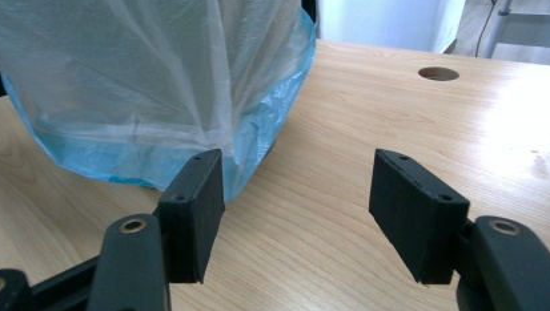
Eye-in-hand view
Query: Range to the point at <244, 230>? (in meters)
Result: 0.204
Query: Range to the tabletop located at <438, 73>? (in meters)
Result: 0.390
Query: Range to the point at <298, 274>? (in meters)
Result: 0.175
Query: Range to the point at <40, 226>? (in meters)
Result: 0.223
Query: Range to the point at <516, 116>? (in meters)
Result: 0.292
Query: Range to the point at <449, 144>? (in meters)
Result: 0.264
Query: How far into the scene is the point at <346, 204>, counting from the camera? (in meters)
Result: 0.217
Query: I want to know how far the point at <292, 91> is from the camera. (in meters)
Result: 0.197
